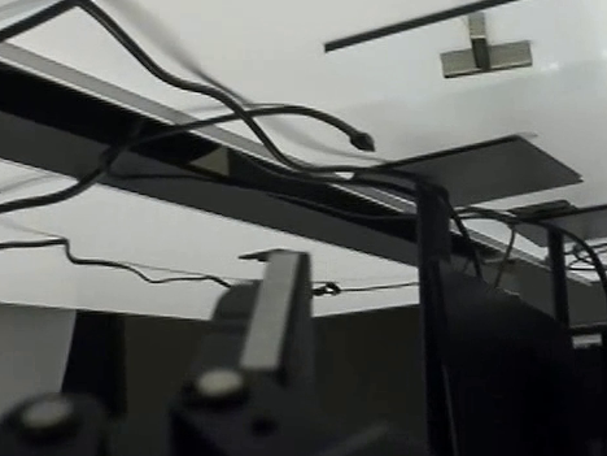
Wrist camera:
Operator: Find the depth of point <362, 33>. Measure in centimetres.
Robot: 62.1 cm
Operator: Find the depth of point <18, 53>. Measure in centimetres.
Robot: 62.3 cm
Operator: Find the depth of point <546, 126>. Measure in centimetres.
Robot: 85.8 cm
